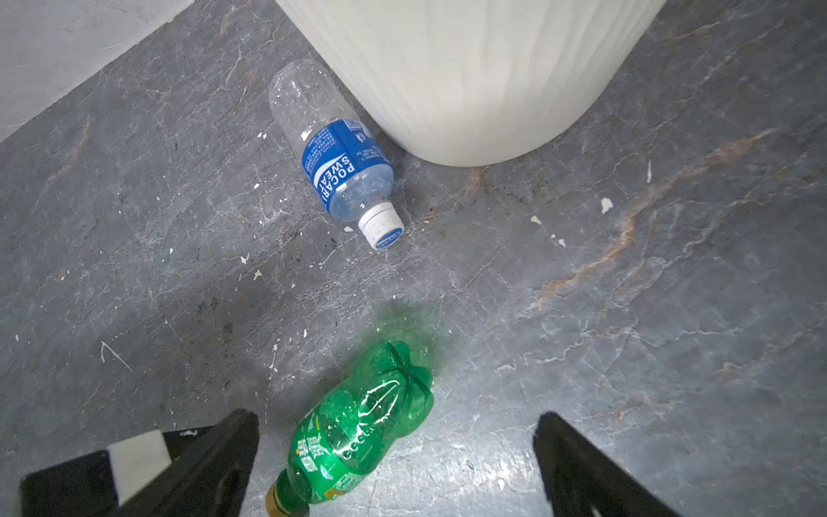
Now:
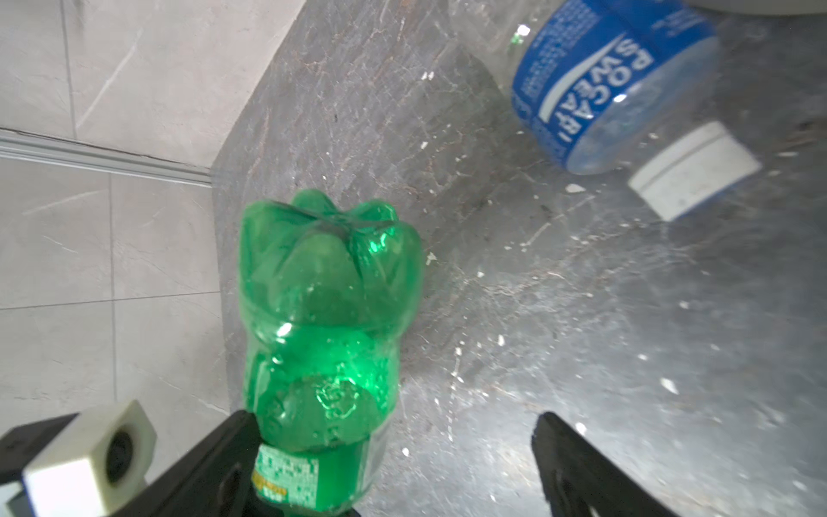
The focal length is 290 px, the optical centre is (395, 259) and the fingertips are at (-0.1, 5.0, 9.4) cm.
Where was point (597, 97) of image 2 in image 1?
[334, 181]
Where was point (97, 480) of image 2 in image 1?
out of view
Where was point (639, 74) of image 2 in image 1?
[349, 174]
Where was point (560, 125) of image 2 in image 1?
[321, 191]
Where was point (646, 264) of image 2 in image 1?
[379, 275]
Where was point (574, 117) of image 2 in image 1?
[326, 189]
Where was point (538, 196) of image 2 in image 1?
[329, 232]
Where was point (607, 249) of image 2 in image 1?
[363, 266]
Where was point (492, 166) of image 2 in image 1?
[303, 209]
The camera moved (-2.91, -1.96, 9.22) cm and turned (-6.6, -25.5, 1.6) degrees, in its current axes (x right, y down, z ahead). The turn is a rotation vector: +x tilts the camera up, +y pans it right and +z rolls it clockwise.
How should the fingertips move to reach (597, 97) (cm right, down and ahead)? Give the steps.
Match in image 1: (334, 181)
Lens distortion: small
Corrected for the turn = (334, 181) rotated by (6.6, 25.5, -1.6) degrees = (463, 143)
Parallax in x = 463 − 597 = -134 px
Pixels from centre = 463 − 395 = 68 px
Depth = (focal length × move right − pixels from centre × move ahead) ÷ parallax = (290 × (-2.91) − 68 × 9.22) ÷ (-134) = (-843.9 − 626.96) ÷ (-134) = -1470.86 ÷ (-134) = 11.0 cm
Right of the camera ≈ 7.7 cm
Down from the camera ≈ -5.8 cm
From the fingertips = (right, down, depth) − fingertips = (7.7, -5.8, 11.0) − (-0.1, 5.0, 9.4) = (7.8, -10.8, 1.6) cm
Is that point where the fingertips would close? no
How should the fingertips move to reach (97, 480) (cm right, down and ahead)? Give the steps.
Match in image 1: out of view, so can't triangulate
Depth ≈ 10.9 cm
Right of the camera ≈ -11.2 cm
Down from the camera ≈ 7.8 cm
From the fingertips = (right, down, depth) − fingertips = (-11.2, 7.8, 10.9) − (-0.1, 5.0, 9.4) = (-11.1, 2.8, 1.5) cm
Is that point where the fingertips would close? no
